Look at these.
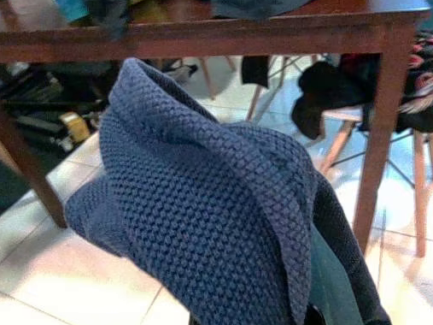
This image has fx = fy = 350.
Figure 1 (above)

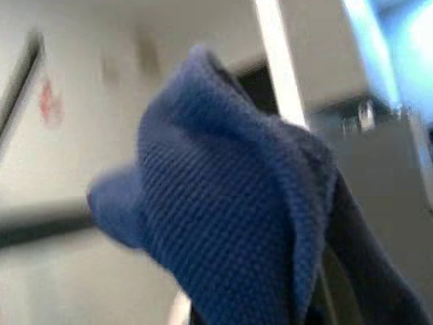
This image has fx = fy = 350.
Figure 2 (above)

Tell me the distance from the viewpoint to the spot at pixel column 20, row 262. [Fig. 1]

1143 mm.

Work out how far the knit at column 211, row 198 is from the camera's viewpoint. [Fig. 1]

62 mm.

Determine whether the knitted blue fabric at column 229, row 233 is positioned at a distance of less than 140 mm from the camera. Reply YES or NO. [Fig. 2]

YES.

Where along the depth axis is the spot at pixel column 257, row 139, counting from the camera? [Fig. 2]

61 mm.

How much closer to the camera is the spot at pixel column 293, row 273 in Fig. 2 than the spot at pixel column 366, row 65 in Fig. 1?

774 mm.

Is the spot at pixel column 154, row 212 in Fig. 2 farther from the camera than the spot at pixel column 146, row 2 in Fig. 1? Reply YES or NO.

NO.

